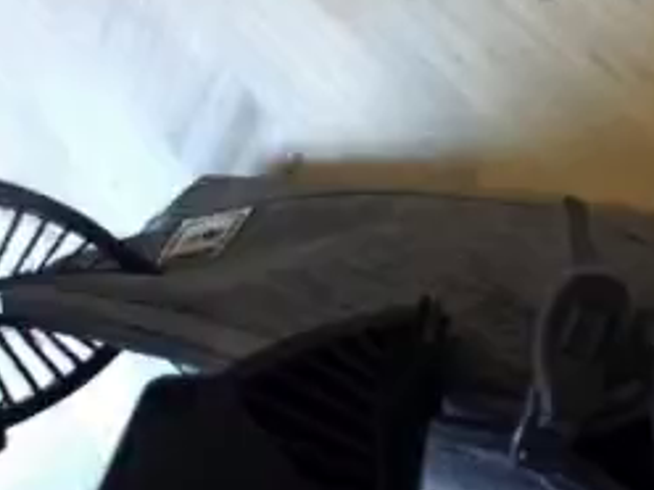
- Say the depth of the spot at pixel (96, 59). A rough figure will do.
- 44 cm
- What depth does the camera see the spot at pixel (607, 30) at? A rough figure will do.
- 27 cm
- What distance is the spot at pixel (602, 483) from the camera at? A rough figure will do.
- 20 cm
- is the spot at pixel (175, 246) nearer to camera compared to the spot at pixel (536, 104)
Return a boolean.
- false
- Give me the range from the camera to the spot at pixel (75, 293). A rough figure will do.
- 29 cm
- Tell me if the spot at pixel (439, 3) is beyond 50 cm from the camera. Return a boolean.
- false
